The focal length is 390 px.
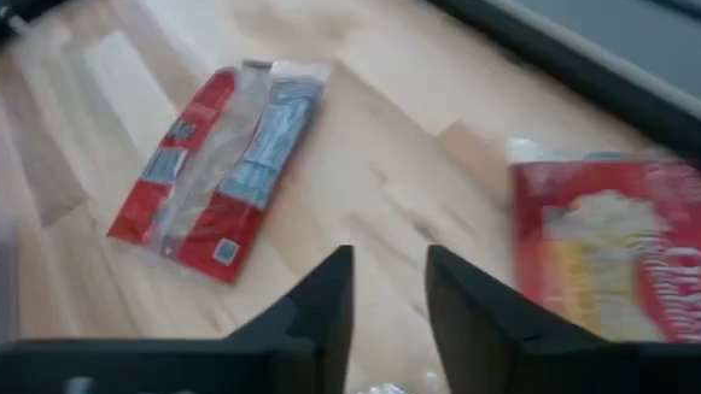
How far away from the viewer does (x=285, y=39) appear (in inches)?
14.07

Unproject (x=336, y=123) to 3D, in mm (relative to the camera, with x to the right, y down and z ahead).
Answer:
(-11, -56, 296)

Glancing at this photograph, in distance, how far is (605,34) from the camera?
0.283 metres

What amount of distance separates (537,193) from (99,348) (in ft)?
0.774

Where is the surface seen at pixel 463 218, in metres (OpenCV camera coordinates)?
(0.070, 0.013, 0.239)

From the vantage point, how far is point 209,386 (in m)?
0.034

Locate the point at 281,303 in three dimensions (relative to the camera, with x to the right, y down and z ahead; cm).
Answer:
(-1.2, 1.9, 7.0)

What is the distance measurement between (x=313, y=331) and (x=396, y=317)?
6.60 inches

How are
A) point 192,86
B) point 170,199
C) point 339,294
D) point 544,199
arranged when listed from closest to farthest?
point 339,294 < point 544,199 < point 170,199 < point 192,86

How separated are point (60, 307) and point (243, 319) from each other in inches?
5.26

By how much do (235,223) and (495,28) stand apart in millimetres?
248

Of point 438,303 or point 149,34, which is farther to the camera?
point 149,34

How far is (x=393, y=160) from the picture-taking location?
0.884 ft

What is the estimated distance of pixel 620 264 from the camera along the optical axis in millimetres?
201

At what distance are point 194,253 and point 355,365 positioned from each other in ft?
0.407

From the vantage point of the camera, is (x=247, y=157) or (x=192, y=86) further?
(x=192, y=86)

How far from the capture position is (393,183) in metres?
0.260

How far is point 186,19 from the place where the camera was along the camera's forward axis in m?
0.402

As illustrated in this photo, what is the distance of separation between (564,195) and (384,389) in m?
0.150

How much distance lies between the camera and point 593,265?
0.203 m

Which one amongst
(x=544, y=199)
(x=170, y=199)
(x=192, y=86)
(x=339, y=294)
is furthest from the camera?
(x=192, y=86)

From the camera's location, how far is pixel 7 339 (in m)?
0.256
